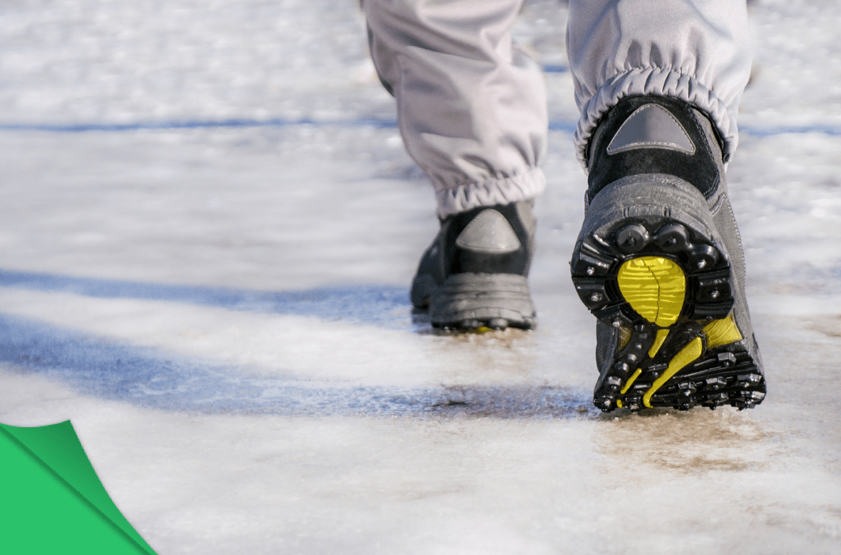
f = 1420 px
The elastic pant cuff at pixel <653, 87> — depth?
=> 887 millimeters
What distance is the rubber lug sole at pixel <483, 302> from the camera at?
=> 1191 millimeters
Estimate the true distance between the rubber lug sole at pixel <483, 302> and the point at <589, 52>.
=> 324 millimeters
distance from camera to the hiking boot at pixel <664, 263>?
=> 831 millimeters
